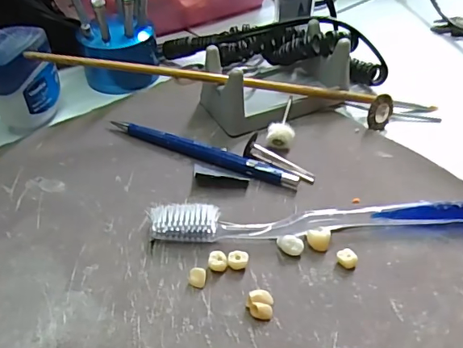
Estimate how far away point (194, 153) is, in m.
0.292
